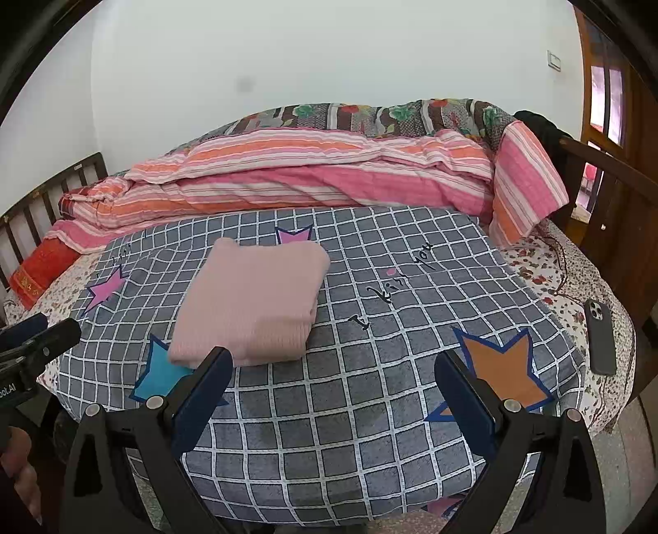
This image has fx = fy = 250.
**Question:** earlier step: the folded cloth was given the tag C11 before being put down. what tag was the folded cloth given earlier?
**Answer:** the folded cloth was given the tag C11.

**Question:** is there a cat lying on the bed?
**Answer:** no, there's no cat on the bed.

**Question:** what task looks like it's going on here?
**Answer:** it looks like someone is folding or tidying the bedding and cloths on a bed.

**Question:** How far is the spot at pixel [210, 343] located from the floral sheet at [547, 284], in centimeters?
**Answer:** 57 cm

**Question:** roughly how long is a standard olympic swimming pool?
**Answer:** about 50 metres

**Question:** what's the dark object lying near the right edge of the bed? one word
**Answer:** phone

